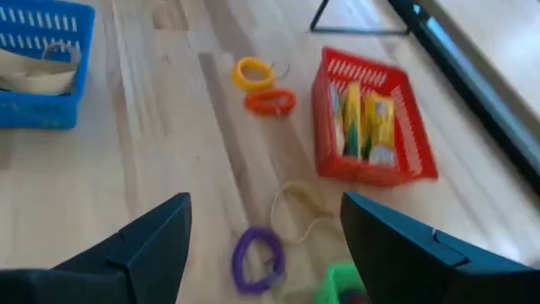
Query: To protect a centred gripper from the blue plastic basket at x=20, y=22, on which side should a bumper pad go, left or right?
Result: Left
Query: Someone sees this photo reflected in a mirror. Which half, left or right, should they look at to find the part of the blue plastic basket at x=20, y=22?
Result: Right
